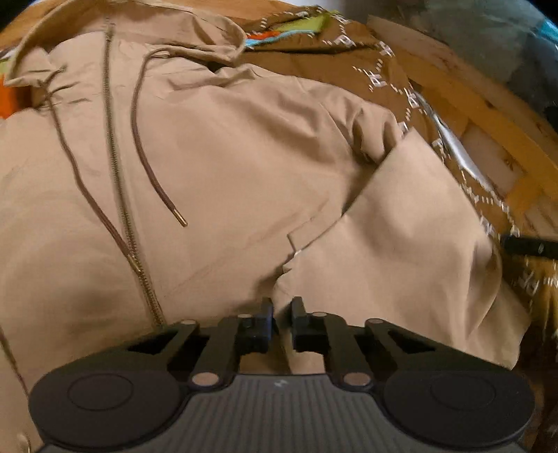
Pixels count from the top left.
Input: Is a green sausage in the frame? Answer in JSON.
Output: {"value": false}
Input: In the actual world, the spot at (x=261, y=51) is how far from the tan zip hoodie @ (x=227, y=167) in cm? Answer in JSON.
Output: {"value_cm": 24.6}
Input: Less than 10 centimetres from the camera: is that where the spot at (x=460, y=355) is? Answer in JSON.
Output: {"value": true}
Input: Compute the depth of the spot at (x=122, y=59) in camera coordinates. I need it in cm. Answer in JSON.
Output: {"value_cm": 18.7}
